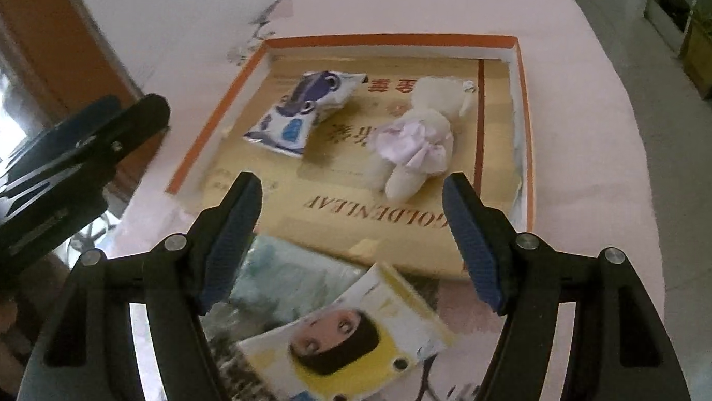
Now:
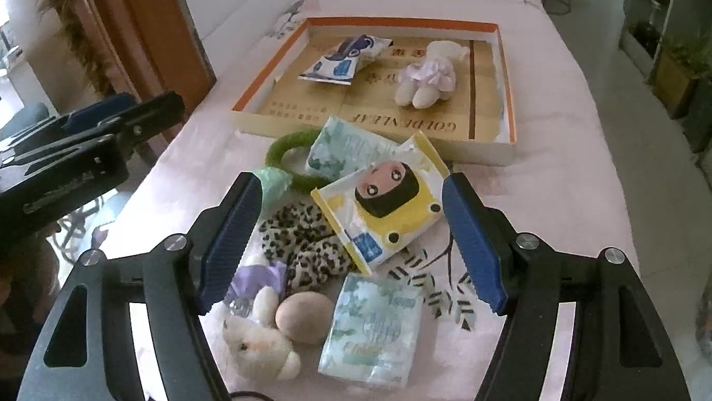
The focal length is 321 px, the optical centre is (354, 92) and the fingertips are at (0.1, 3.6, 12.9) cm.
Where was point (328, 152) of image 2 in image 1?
[255, 288]
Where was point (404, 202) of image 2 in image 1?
[357, 358]
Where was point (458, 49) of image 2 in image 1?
[458, 94]
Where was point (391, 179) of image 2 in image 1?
[338, 332]
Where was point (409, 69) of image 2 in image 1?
[381, 136]
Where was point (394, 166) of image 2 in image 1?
[341, 317]
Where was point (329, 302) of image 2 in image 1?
out of view
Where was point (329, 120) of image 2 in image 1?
[257, 239]
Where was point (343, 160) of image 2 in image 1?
[277, 299]
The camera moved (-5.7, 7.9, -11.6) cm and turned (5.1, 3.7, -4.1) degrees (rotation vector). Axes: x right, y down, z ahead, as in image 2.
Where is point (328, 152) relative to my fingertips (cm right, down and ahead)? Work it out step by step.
In image 1: (255, 288)
Lens distortion: too large to triangulate
Depth ≈ 26.2 cm
Right of the camera = (x - centre x) * depth / focal length = (328 - 354) * 26.2 / 321 = -2.1 cm
Down from the camera = (y - centre y) * depth / focal length = (152 - 92) * 26.2 / 321 = 4.9 cm
Offset = (right, down, depth) - fingertips = (-2.1, 4.9, 26.2) - (0.1, 3.6, 12.9) = (-2.2, 1.3, 13.3) cm
Between the fingers? no
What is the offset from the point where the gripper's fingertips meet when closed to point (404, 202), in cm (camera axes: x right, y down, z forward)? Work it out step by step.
In image 1: (357, 358)
Lens distortion: too large to triangulate
Depth ≈ 24.0 cm
Right of the camera ≈ 3.9 cm
Down from the camera ≈ 8.6 cm
Offset = (right, down, depth) - fingertips = (3.9, 8.6, 24.0) - (0.1, 3.6, 12.9) = (3.8, 5.0, 11.1) cm
Between the fingers? no
